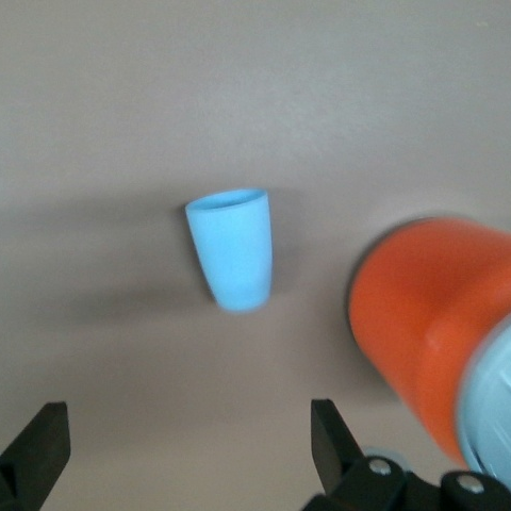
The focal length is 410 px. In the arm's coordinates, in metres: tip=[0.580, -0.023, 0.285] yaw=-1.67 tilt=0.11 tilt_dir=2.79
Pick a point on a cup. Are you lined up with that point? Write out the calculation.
Cup: pixel (230, 226)
Spot straight below the gripper: (210, 265)
Error right in the picture ≈ 0.019 m
Error up in the picture ≈ 0.040 m
Picture right, in the arm's axes = (cos(yaw), sin(yaw)) = (cos(-1.67), sin(-1.67)) = (-0.099, -0.995)
Picture up, in the arm's axes = (-sin(yaw), cos(yaw)) = (0.995, -0.099)
Move = error right × picture right + error up × picture up = 0.019 × (-0.099, -0.995) + 0.040 × (0.995, -0.099) = (0.038, -0.023) m
Goal = tip + move = (0.580, -0.023) + (0.038, -0.023) = (0.618, -0.046) m
Length of the move = √(0.038² + (-0.023)²) = 0.044 m
Lined up (within 0.02 m)? 0.044 ≥ 0.02, so no
